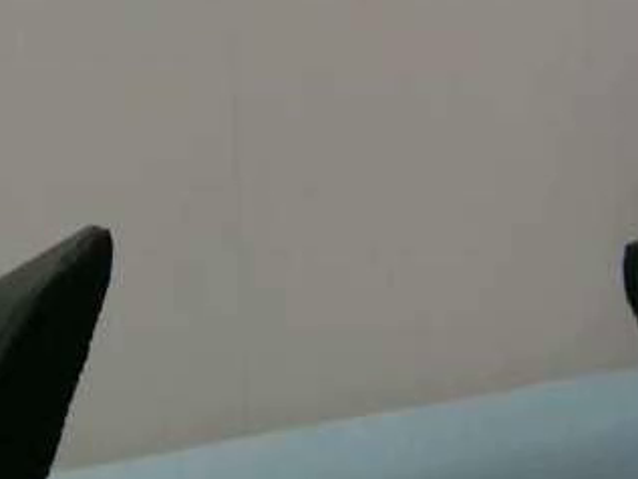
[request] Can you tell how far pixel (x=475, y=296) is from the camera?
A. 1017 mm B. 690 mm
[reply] B
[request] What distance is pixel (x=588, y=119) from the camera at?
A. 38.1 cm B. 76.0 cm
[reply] B
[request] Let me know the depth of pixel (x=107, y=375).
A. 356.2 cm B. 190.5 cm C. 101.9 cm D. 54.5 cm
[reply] D
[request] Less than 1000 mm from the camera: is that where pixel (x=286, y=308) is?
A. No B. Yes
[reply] B
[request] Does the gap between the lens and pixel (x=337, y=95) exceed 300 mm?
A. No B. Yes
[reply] B
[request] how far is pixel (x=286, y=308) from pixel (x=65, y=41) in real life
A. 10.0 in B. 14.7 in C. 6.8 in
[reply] A
